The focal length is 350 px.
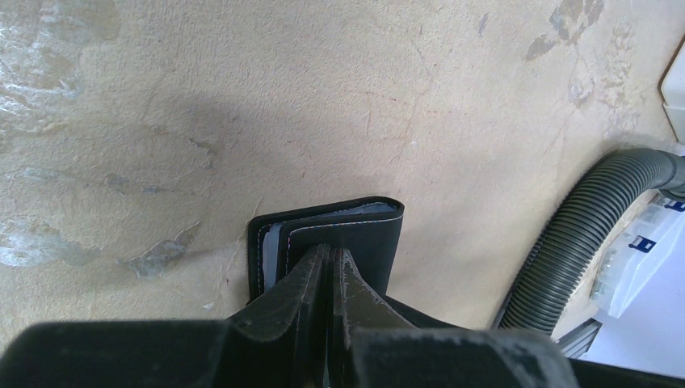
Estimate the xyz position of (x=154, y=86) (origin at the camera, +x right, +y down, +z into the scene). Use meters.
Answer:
(-0.062, -0.035, 0.111)

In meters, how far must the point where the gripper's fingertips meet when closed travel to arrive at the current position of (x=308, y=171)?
0.04

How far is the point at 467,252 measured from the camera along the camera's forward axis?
274 millimetres

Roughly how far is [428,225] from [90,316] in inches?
7.13

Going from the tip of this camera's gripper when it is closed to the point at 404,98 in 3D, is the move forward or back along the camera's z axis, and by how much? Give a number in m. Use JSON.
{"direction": "forward", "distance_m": 0.026}

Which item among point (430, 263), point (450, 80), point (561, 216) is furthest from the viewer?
point (561, 216)

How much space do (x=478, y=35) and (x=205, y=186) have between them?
161 millimetres

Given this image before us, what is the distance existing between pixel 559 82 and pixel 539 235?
6.24 inches

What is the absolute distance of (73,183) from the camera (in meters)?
0.11

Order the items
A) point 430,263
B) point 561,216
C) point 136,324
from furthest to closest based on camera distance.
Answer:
point 561,216 > point 430,263 > point 136,324

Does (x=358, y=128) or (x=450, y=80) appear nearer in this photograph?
(x=358, y=128)

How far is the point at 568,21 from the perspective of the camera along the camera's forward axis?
234mm

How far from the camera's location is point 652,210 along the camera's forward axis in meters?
0.55

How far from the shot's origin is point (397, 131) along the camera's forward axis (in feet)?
0.59

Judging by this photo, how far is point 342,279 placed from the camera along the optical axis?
0.10 metres

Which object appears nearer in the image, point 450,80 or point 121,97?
point 121,97

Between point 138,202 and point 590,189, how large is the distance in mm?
374

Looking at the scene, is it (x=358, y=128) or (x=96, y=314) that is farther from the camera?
(x=358, y=128)

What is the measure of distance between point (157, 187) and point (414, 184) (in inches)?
5.32

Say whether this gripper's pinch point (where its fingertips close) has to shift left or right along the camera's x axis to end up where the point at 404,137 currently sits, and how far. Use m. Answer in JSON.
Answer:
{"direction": "right", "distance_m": 0.038}

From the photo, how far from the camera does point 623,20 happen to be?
0.914ft

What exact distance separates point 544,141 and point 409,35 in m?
0.18

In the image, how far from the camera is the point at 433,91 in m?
0.18

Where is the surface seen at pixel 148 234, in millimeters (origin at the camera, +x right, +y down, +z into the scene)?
(-73, 14, 127)

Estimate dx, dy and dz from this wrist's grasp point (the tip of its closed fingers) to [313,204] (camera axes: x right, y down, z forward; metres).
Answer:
(-0.008, -0.020, 0.018)

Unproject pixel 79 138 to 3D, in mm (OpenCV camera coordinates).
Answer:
(-81, -17, 105)

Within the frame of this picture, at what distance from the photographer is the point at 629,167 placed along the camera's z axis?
0.34 m
